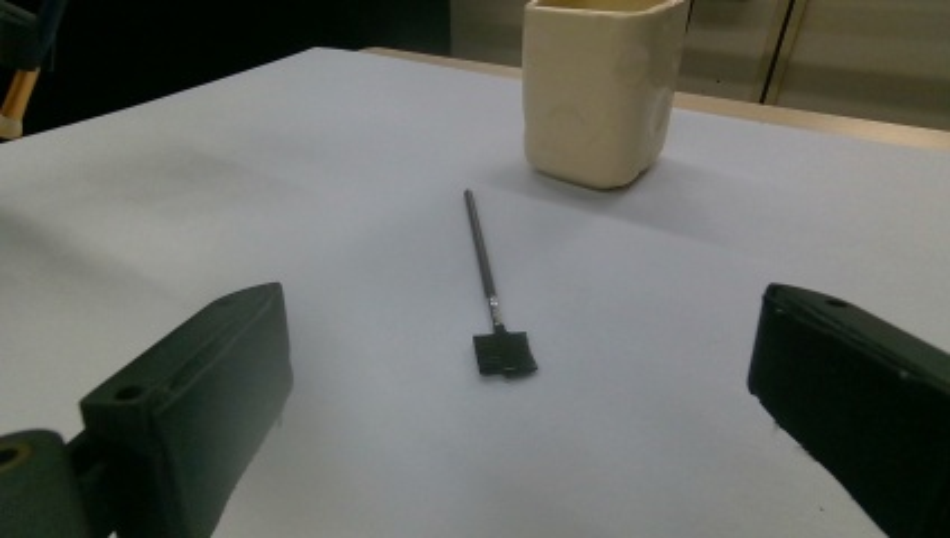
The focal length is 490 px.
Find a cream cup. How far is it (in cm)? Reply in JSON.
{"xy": [603, 84], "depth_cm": 27.7}
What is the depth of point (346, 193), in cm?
34.5
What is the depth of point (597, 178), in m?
0.315
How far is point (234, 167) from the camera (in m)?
0.393
